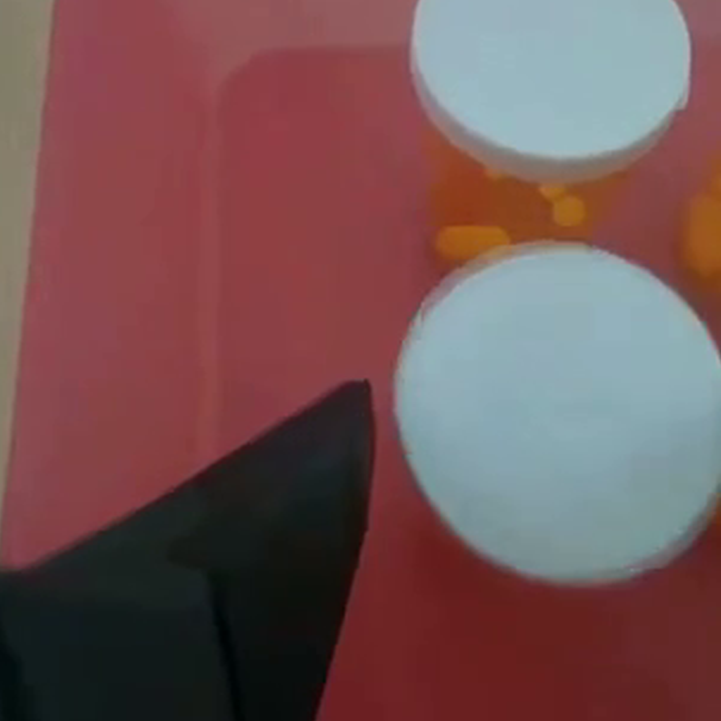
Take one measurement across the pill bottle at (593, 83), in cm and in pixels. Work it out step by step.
Physical size: about 4.2 cm
Edge pixels: (421, 105), (688, 71)
Size in pixels = sqrt((688 - 421)^2 + (105 - 71)^2) = 269 px
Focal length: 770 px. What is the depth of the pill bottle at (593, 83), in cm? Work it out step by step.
Distance from the camera = focal length * physical size / size in pixels = 770 * 4.2 / 269 = 12.0 cm
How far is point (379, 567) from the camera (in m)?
0.150
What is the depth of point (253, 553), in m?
0.069
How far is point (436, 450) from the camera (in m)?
0.099
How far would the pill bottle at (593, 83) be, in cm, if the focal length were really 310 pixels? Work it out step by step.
Distance from the camera = focal length * physical size / size in pixels = 310 * 4.2 / 269 = 4.8 cm
